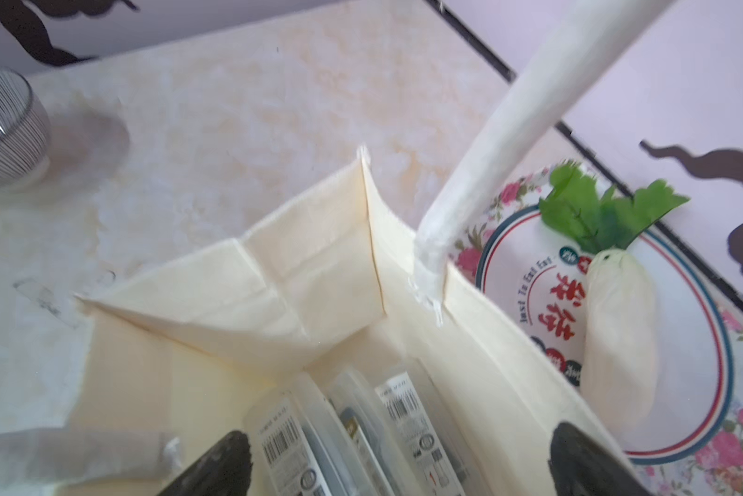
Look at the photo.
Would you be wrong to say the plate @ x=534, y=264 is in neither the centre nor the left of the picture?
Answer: no
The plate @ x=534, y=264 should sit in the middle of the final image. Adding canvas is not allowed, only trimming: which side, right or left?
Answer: left
